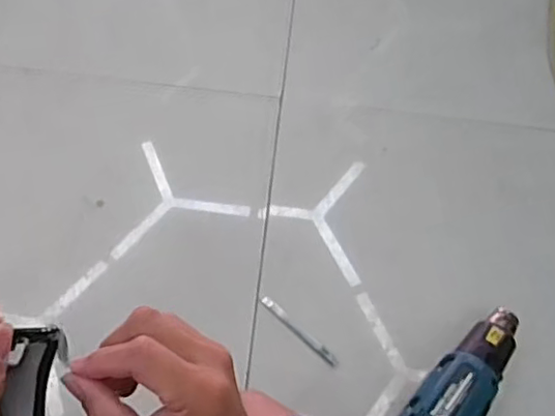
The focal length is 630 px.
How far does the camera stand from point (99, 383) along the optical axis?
31.4 centimetres

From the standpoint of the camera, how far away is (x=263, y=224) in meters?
0.896

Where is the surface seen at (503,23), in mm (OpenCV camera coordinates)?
(415, -339, 1179)

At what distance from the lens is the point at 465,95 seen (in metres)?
1.104

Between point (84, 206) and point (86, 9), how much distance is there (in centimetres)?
46.9

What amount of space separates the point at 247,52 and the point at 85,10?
32.9 cm

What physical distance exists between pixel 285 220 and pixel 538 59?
22.51 inches

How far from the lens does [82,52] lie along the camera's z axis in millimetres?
1143

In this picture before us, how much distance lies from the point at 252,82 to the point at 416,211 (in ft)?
1.214

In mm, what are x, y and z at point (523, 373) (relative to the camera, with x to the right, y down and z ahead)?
(322, 217, 843)

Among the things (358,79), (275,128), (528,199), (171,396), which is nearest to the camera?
(171,396)

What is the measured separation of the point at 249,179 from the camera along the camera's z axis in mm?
950

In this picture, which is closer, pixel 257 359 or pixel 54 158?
pixel 257 359

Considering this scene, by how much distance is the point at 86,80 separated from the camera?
1.056 metres

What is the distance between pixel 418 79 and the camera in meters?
1.124

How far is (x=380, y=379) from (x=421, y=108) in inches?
19.28

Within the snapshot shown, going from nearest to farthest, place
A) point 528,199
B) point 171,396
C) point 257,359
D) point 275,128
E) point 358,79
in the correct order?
point 171,396 < point 257,359 < point 528,199 < point 275,128 < point 358,79

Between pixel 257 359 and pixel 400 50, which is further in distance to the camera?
pixel 400 50

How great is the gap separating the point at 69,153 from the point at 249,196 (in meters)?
0.291

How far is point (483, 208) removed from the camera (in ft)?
3.028

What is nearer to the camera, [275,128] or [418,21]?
[275,128]

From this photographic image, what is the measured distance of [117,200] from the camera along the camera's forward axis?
0.916 m

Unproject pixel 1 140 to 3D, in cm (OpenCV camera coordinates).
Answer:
(-43.9, -10.8, 98.4)
